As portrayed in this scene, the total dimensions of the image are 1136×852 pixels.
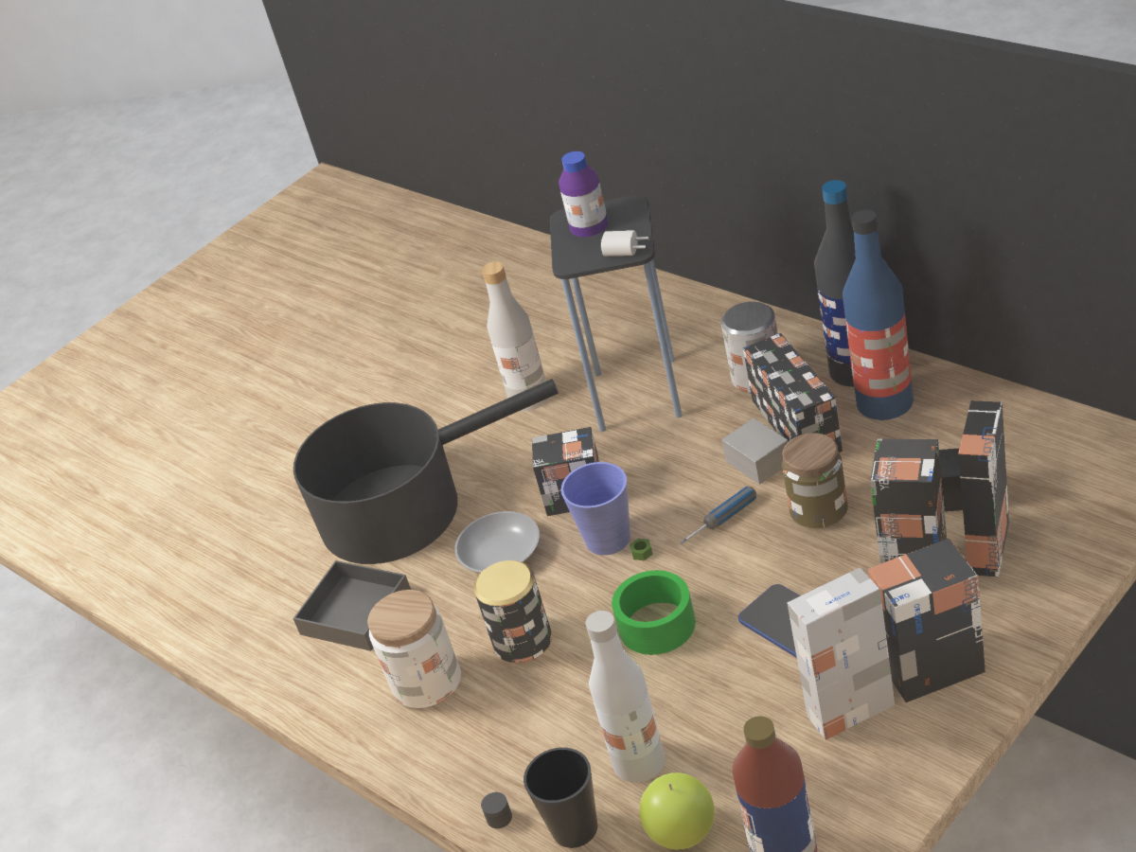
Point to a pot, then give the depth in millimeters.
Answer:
(380, 465), 2405 millimeters

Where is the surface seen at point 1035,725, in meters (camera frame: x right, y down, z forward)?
(0.735, 0.471, 2.689)

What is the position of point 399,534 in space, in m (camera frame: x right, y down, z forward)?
(-0.220, 0.142, 2.237)

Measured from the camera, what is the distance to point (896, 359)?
7.274ft

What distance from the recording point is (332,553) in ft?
7.54

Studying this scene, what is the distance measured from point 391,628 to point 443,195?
1.13 m

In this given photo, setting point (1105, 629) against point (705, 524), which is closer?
point (705, 524)

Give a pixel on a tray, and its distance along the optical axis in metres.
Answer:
[346,603], 2.214 metres

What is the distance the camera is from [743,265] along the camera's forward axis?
2.51 meters

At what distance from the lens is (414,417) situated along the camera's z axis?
91.73 inches

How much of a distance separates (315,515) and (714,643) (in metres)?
0.57

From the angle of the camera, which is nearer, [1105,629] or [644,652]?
[644,652]

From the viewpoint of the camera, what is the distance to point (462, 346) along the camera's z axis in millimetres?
2600

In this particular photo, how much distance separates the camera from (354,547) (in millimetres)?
2251

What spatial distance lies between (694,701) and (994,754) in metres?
0.34

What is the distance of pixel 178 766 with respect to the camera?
9.832ft

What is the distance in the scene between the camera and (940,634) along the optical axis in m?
1.86

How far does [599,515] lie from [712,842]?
18.42 inches

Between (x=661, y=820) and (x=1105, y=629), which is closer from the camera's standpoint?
(x=661, y=820)
